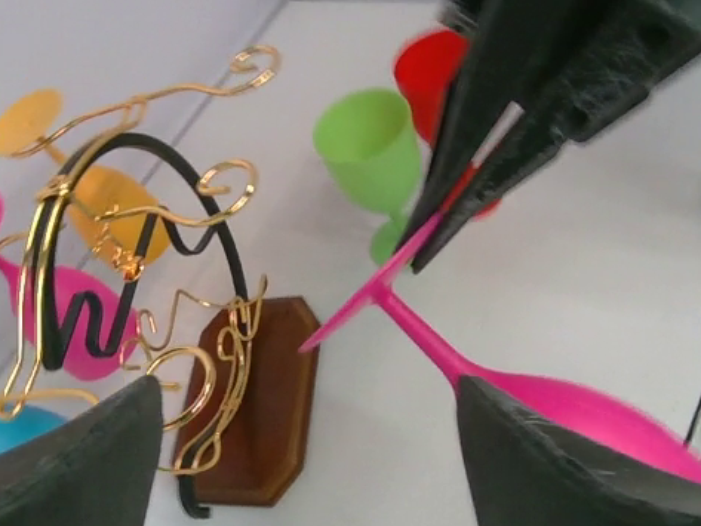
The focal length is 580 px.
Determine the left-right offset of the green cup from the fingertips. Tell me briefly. Roughly 4.6 cm right.
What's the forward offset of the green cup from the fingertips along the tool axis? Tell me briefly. Close to 37.0 cm.
